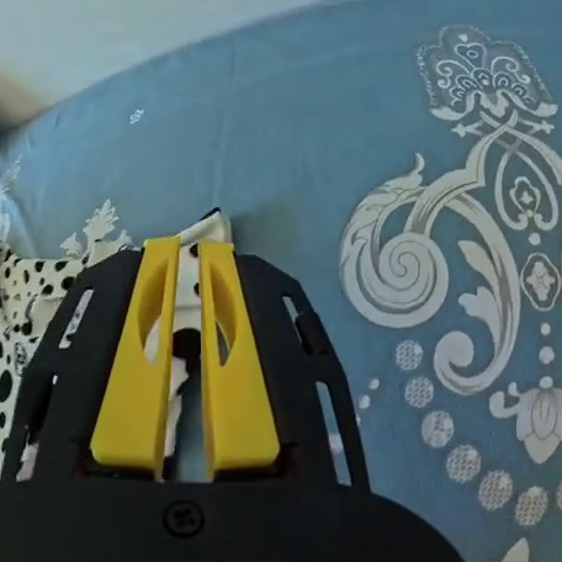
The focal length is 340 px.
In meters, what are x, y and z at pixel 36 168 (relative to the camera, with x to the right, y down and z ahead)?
(-0.466, -0.219, 0.527)

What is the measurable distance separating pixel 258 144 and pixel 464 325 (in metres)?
0.244

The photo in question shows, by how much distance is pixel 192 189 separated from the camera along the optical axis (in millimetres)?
340

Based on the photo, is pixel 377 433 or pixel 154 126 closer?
pixel 377 433

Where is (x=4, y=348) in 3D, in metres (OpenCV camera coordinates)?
(-0.363, 0.101, 0.357)

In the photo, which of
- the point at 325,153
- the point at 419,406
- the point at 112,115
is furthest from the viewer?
the point at 112,115

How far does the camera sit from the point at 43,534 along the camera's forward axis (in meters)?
0.036

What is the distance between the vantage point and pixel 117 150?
0.424 meters

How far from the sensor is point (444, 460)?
0.615ft

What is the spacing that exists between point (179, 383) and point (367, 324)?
0.473 feet

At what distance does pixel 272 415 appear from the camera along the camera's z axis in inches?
2.80

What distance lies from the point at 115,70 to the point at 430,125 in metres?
0.584

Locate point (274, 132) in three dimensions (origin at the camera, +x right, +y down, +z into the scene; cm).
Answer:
(-0.2, -14.6, 32.6)

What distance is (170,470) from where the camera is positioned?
0.787 ft

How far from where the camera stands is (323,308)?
0.824 feet

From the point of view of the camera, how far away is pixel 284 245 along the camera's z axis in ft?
0.919

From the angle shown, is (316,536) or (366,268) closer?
(316,536)

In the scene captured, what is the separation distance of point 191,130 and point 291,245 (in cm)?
21.1

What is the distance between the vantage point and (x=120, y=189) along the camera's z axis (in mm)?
390

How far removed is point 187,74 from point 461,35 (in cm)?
35.7

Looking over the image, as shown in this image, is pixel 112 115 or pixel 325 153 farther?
pixel 112 115

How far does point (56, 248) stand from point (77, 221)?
50 mm

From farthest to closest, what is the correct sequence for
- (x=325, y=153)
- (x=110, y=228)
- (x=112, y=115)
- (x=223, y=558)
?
1. (x=112, y=115)
2. (x=110, y=228)
3. (x=325, y=153)
4. (x=223, y=558)
